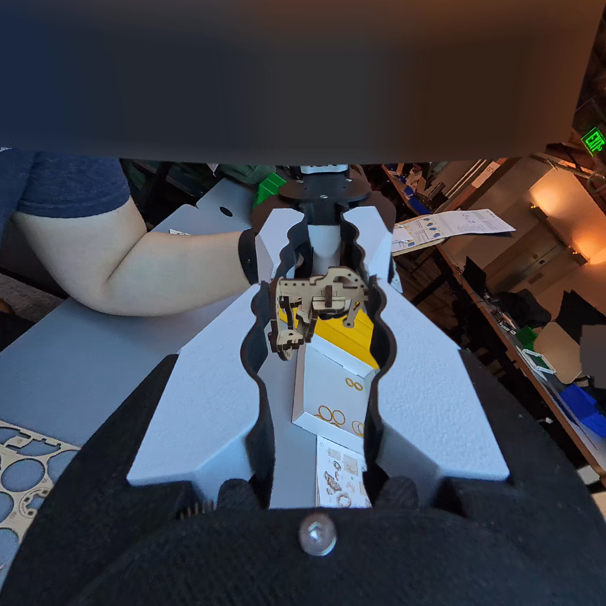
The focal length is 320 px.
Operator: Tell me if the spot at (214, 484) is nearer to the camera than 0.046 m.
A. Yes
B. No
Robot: B.
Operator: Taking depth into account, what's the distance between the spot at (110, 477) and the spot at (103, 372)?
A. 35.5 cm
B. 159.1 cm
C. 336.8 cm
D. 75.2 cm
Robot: A.
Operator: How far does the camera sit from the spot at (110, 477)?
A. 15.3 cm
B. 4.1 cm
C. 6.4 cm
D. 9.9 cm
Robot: C.
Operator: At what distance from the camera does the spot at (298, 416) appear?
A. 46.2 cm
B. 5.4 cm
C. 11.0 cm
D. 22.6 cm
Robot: A.
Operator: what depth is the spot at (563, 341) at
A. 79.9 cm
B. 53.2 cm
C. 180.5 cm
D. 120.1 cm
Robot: C.
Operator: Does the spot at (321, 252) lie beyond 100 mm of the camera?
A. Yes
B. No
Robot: A.
